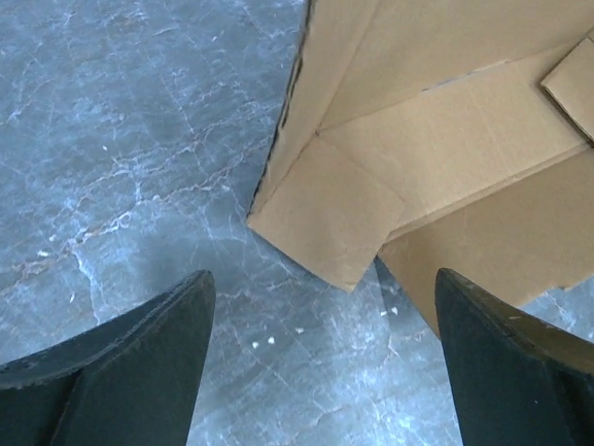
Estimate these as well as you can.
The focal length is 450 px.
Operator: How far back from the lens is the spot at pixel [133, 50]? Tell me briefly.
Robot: The camera sees the spot at pixel [133, 50] at a depth of 20.8cm.
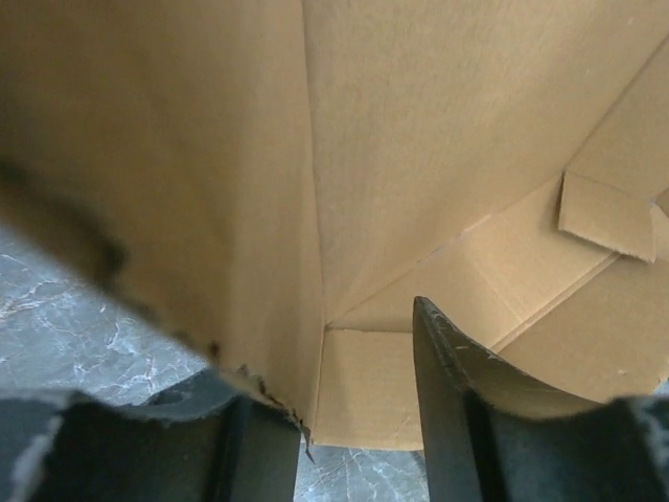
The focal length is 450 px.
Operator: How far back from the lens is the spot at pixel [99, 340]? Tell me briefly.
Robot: The camera sees the spot at pixel [99, 340] at a depth of 23.1cm.
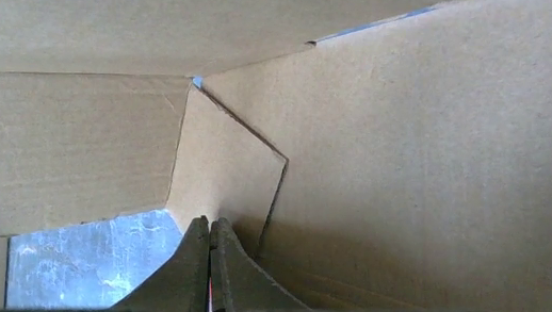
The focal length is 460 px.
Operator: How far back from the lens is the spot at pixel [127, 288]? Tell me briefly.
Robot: The camera sees the spot at pixel [127, 288] at a depth of 21.6cm.
